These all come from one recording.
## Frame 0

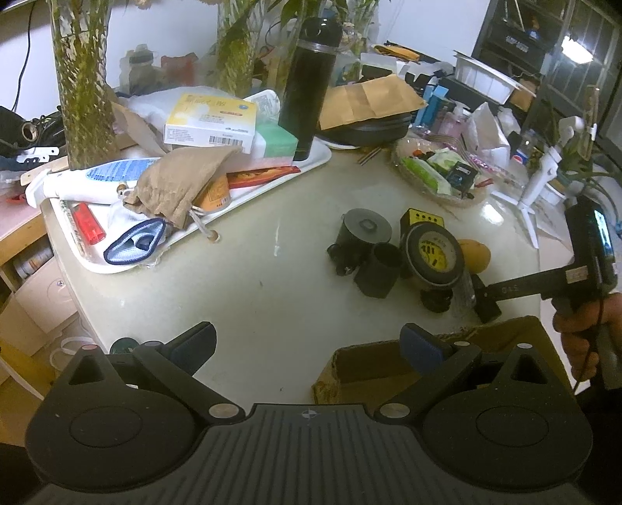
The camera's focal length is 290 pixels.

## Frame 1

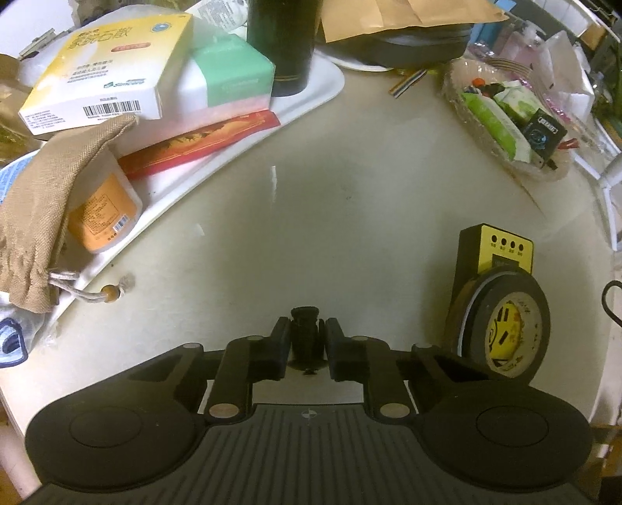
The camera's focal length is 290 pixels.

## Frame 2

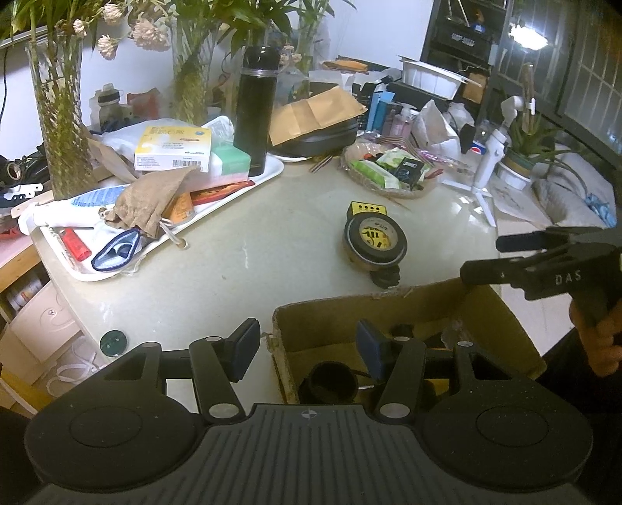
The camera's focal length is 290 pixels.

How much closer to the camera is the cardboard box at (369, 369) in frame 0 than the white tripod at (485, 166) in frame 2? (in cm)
36.5
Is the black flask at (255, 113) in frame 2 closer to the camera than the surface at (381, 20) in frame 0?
yes
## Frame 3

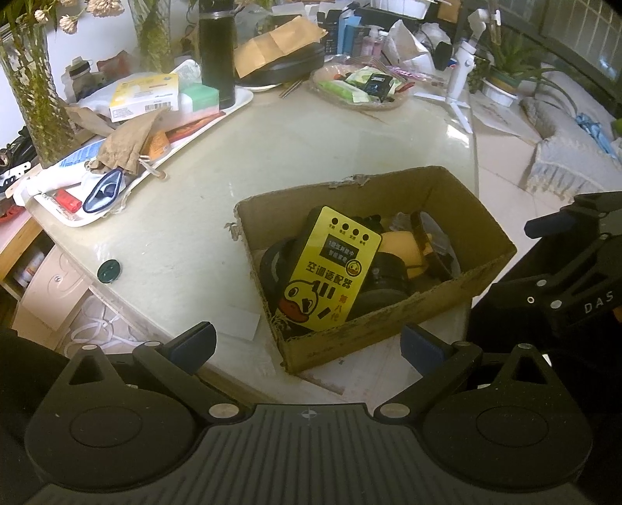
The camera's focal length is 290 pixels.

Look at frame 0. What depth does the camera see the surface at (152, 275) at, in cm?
26.8
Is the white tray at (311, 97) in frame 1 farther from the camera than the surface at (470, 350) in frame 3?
yes
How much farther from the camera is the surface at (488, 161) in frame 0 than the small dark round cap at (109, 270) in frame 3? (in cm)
37.9
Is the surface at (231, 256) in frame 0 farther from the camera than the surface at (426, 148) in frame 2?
no
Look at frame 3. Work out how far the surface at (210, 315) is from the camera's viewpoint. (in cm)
25.8
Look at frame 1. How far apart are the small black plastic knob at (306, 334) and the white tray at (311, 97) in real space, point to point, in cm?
21.5
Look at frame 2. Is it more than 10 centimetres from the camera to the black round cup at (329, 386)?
yes
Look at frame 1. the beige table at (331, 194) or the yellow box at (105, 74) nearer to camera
yellow box
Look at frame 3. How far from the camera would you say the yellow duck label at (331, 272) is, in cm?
20.6
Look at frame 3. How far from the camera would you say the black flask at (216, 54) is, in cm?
40.3
